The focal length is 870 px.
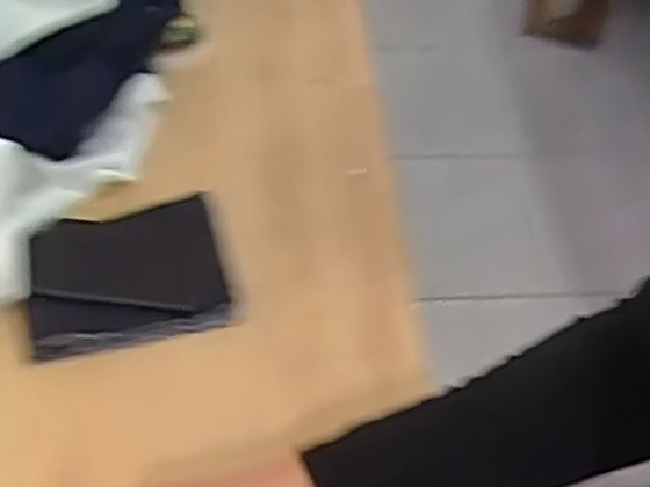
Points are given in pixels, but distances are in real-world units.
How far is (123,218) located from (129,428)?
0.20 m

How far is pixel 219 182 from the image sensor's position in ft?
2.58

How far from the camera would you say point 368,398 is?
0.66m

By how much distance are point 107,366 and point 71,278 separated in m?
0.08

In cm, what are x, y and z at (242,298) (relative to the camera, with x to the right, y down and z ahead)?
(-6.8, 4.5, 70.7)

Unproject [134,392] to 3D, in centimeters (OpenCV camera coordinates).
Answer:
(-14.5, 11.3, 65.3)

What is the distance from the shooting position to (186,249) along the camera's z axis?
718 millimetres

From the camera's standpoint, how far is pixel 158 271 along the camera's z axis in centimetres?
70.2

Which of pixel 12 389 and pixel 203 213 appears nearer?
pixel 12 389

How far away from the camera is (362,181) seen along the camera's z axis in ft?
2.68

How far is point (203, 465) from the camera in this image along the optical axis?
2.055ft

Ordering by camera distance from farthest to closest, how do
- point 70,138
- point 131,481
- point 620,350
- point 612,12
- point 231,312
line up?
point 612,12, point 70,138, point 231,312, point 131,481, point 620,350

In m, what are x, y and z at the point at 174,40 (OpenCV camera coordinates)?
(-0.156, -0.212, 0.896)

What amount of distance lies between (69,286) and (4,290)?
5.5 centimetres

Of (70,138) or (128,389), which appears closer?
(128,389)

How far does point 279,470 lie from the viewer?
1.638ft

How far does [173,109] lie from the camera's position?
0.84 meters

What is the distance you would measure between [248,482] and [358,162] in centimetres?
40.4

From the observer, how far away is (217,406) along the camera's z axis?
25.63 inches

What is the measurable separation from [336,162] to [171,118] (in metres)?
0.16

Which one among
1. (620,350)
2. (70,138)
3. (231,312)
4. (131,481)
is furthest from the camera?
(70,138)

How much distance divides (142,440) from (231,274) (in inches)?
6.21

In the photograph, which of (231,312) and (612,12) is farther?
(612,12)
